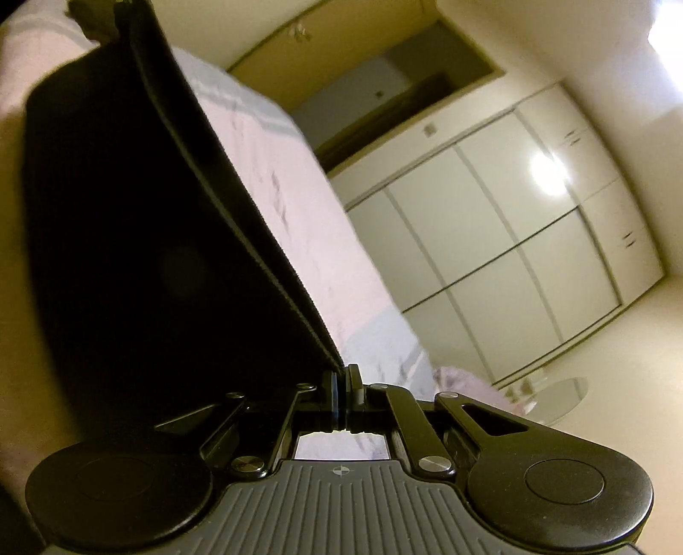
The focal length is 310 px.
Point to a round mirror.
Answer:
(554, 392)

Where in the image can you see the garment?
(140, 255)

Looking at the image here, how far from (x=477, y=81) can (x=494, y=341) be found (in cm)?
200.2

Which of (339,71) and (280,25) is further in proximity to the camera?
(339,71)

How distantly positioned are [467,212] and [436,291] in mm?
616

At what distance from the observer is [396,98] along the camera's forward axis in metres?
2.655

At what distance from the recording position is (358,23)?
1.662m

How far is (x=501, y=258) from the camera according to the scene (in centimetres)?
202.5

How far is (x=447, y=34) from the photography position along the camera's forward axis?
196.8cm

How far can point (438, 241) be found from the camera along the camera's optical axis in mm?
2166

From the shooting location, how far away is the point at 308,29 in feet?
5.181

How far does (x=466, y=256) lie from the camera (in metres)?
2.107

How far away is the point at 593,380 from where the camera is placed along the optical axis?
1.427 meters

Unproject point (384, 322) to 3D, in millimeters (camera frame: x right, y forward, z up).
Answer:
(156, 1000, -86)

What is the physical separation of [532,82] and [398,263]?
1.866m

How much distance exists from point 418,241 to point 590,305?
4.731 feet

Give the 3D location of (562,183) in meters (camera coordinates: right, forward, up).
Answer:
(1.677, 1.796, 0.826)

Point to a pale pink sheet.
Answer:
(299, 238)
